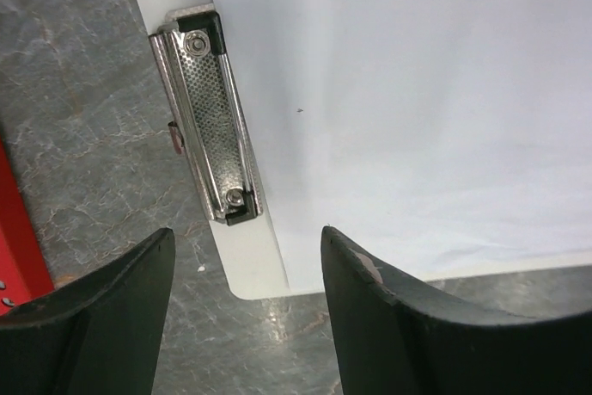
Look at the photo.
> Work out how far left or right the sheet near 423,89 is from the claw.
Close to 73 millimeters to the right.
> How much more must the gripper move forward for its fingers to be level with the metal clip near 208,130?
Around 47 millimeters to go.
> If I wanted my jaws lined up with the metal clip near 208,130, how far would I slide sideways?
17 millimeters to the left, roughly.
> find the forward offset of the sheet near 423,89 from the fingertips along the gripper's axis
Something like 47 millimeters.
